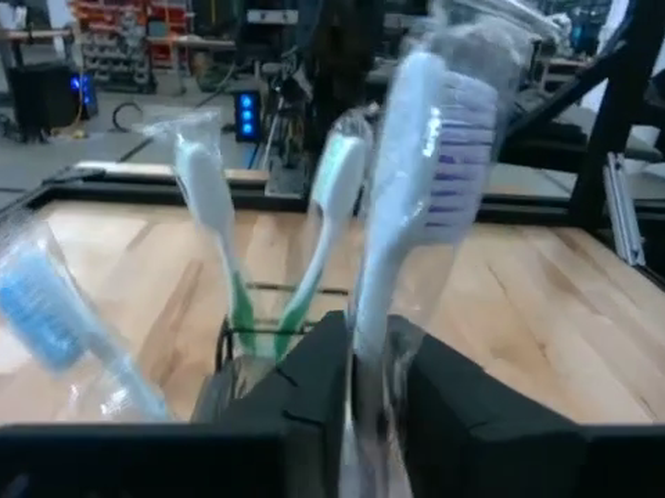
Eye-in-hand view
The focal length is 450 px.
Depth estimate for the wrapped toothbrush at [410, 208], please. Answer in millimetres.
Roughly 91 mm.
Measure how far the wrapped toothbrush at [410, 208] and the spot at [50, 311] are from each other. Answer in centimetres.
9.7 cm
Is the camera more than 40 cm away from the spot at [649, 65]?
yes
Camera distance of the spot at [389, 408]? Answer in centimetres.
Somewhere near 9.3 cm.
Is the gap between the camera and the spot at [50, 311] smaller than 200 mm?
yes
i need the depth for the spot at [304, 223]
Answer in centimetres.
It's about 58.6 cm away.
